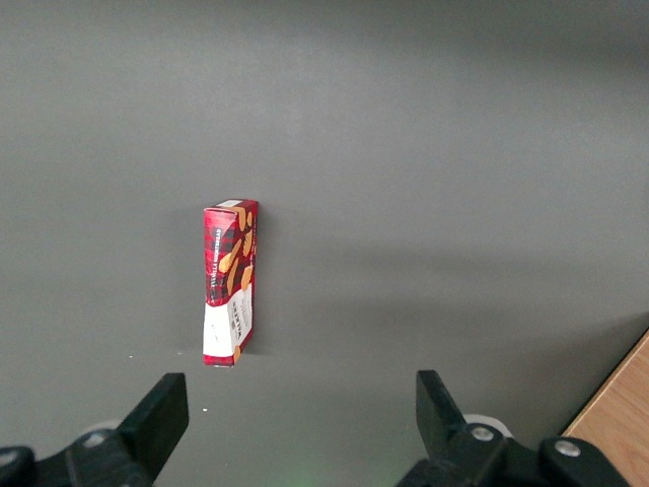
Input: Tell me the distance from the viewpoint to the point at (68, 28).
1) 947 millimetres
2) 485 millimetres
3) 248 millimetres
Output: 2
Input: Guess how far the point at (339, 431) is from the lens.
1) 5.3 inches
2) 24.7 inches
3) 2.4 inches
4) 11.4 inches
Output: 2
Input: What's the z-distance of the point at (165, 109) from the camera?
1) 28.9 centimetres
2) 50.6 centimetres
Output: 2
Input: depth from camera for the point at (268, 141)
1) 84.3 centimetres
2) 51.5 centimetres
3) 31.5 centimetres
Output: 2
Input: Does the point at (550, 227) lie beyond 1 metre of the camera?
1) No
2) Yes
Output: 1
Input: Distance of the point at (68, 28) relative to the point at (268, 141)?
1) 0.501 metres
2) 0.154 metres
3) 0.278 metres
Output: 3
